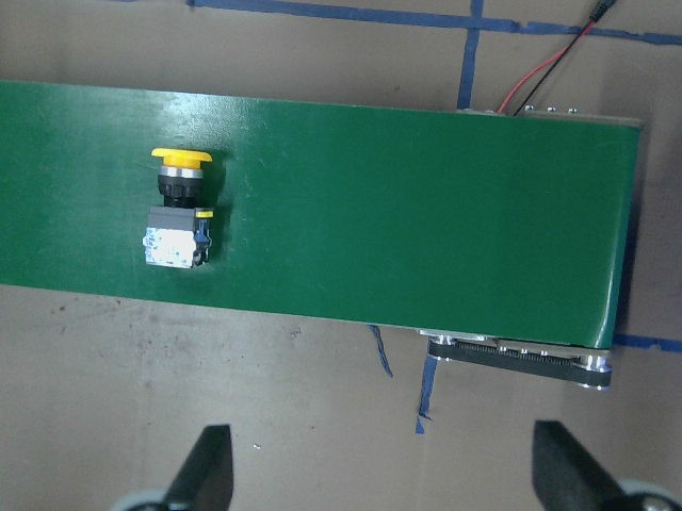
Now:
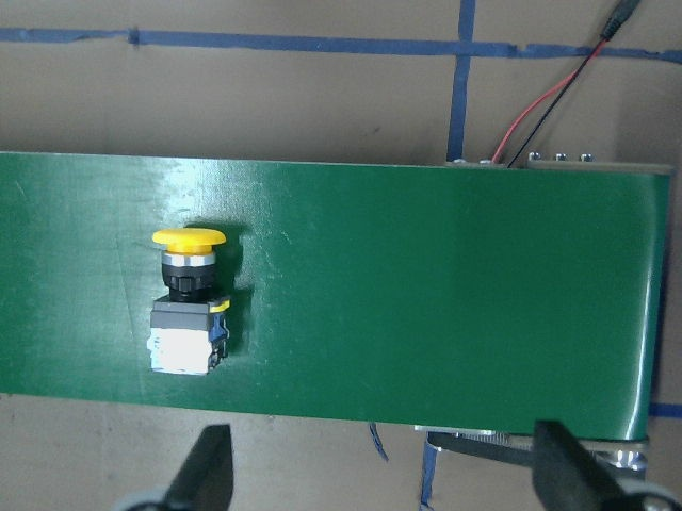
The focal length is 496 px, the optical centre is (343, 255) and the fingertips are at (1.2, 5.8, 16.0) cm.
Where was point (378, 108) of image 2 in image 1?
[398, 69]
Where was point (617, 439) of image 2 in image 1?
[588, 346]
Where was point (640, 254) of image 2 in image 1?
[613, 191]
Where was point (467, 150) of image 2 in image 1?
[473, 108]
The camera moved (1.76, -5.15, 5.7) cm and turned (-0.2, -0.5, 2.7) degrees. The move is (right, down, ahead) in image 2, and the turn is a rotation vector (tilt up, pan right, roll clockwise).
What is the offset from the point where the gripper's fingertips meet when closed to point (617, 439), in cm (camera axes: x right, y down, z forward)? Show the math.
Match in image 1: (588, 346)
Lens distortion: small
Without the rotation = (588, 346) rotated by (0.2, 0.5, -2.7) degrees = (597, 333)
Disparity in y = 333 - 439 = -106 px
Pixels from centre = 333 - 255 = 78 px
Depth = (focal length · move down - pixels from centre · move ahead) / disparity = (496 · (-5.15) - 78 · 5.7) / (-106) = (-2554.4 - 444.6) / (-106) = -2999 / (-106) = 28.3 cm
Right of the camera = (x - centre x) · depth / focal length = (617 - 343) · 28.3 / 496 = 15.6 cm
Down from the camera = (y - centre y) · depth / focal length = (439 - 255) · 28.3 / 496 = 10.5 cm
From the fingertips = (right, down, depth) - fingertips = (15.6, 10.5, 28.3) - (1.2, 5.8, 16.0) = (14.4, 4.7, 12.3) cm
Between the fingers? no
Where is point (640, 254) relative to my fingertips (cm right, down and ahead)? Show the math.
Match in image 1: (613, 191)
Lens distortion: small
Without the rotation = (613, 191) rotated by (0.2, 0.5, -2.7) degrees = (615, 176)
Disparity in y = 176 - 254 = -78 px
Pixels from centre = 176 - 255 = -79 px
Depth = (focal length · move down - pixels from centre · move ahead) / disparity = (496 · (-5.15) - (-79) · 5.7) / (-78) = (-2554.4 - (-450.3)) / (-78) = -2104.1 / (-78) = 27.0 cm
Right of the camera = (x - centre x) · depth / focal length = (640 - 343) · 27.0 / 496 = 16.2 cm
Down from the camera = (y - centre y) · depth / focal length = (254 - 255) · 27.0 / 496 = -0.1 cm
From the fingertips = (right, down, depth) - fingertips = (16.2, -0.1, 27.0) - (1.2, 5.8, 16.0) = (15.0, -5.9, 11.0) cm
Between the fingers? no
